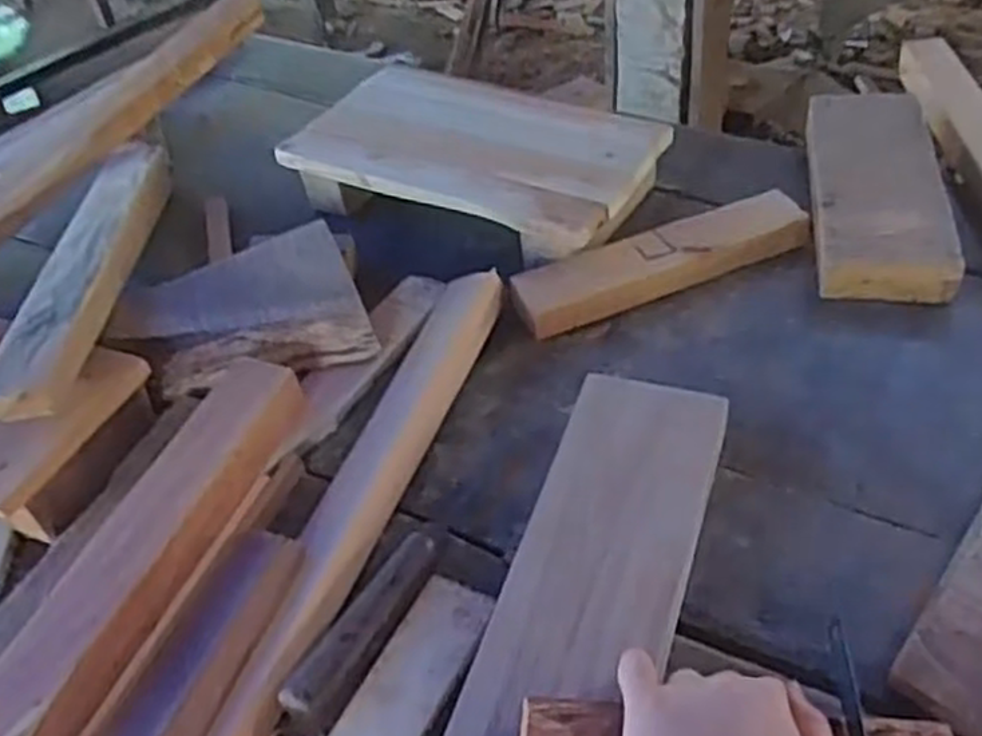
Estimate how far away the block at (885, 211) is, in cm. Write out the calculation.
Opposite edges: (885, 93), (885, 301)
Actual size ≈ 18.2 cm
Size in the image = 301 − 93 = 208 px
Focal length ≈ 940 px
Distance from the camera = focal length × actual size ÷ size in the image = 940 × 18.2 ÷ 208 = 82.2 cm
